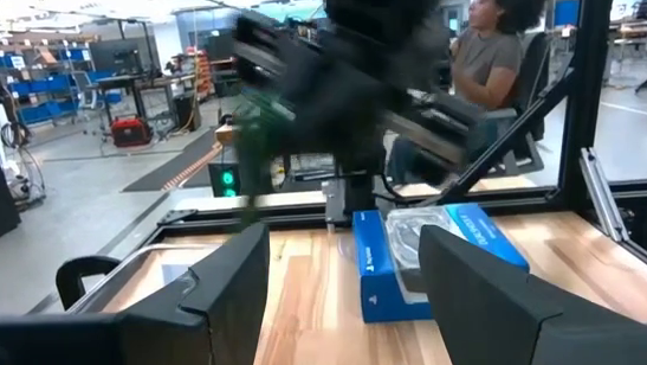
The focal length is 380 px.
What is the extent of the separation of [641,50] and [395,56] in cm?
541.6

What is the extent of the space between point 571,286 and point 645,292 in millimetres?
72

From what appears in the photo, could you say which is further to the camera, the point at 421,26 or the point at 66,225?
the point at 66,225

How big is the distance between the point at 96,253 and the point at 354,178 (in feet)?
7.30

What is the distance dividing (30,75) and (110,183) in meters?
2.12

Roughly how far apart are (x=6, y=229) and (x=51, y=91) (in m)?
2.53

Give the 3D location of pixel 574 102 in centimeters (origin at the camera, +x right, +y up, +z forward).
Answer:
(37.9, 12.1, 57.5)

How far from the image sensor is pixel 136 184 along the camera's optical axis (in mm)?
3315

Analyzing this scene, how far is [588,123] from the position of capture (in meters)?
0.58

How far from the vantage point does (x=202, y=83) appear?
4.68 metres

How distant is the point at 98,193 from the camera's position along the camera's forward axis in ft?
10.48

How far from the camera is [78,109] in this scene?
4.64 meters

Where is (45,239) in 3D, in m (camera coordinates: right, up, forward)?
(-1.835, -0.379, 2.489)

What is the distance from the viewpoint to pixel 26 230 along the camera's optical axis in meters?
2.66

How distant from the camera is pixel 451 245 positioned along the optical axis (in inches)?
3.55

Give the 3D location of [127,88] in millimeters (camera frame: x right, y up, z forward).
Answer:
(-2400, 1150, 4612)

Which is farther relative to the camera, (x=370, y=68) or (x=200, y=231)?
(x=200, y=231)

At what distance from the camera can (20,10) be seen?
4.15 meters

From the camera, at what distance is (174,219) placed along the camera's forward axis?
698 millimetres

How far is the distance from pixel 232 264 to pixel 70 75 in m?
5.49

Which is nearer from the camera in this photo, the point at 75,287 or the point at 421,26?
the point at 421,26

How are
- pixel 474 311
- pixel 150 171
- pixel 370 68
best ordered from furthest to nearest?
pixel 150 171, pixel 370 68, pixel 474 311

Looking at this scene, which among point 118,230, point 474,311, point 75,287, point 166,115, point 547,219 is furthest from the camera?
point 166,115
